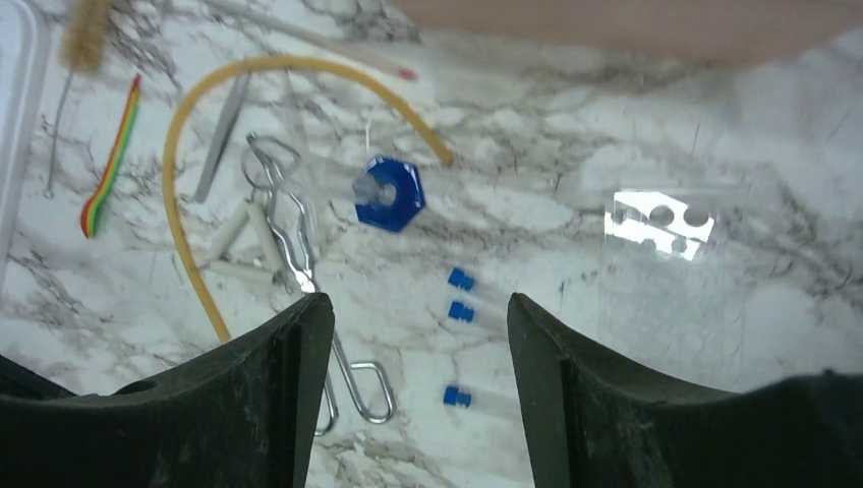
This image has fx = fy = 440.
Input: Suppose a robot drags the tan bristle brush at x=84, y=33 a little to the right. Relative to the image, is that toward the centre or away from the centre?
A) toward the centre
B) away from the centre
Output: A)
Input: In the camera image, which one lacks the other on its right side: the curved tan rubber tube at x=274, y=61 or the tan bristle brush at x=84, y=33?
A) the tan bristle brush
B) the curved tan rubber tube
Output: B)
